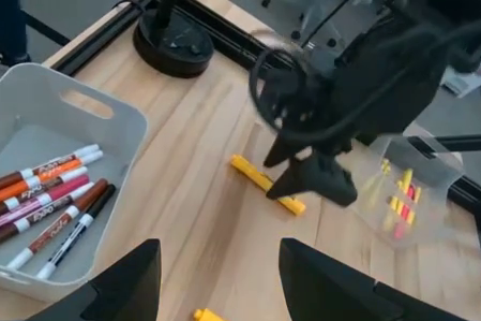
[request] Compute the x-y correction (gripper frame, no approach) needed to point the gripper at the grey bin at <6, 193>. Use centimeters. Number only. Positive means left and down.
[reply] (18.5, 5.3)
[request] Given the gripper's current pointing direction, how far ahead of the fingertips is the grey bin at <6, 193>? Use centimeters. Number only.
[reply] 21.0
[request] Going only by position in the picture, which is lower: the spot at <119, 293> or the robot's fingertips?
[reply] the spot at <119, 293>
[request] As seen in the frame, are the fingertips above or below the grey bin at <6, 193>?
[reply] below
